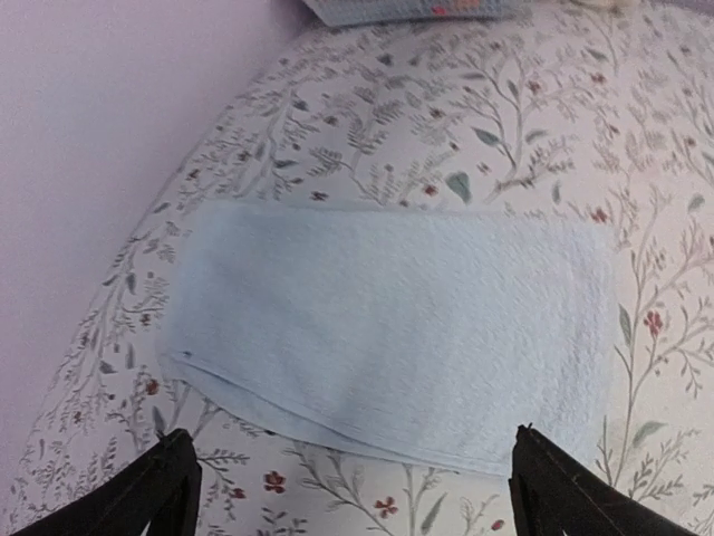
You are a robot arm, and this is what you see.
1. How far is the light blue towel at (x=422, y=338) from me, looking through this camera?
Around 24.1 centimetres.
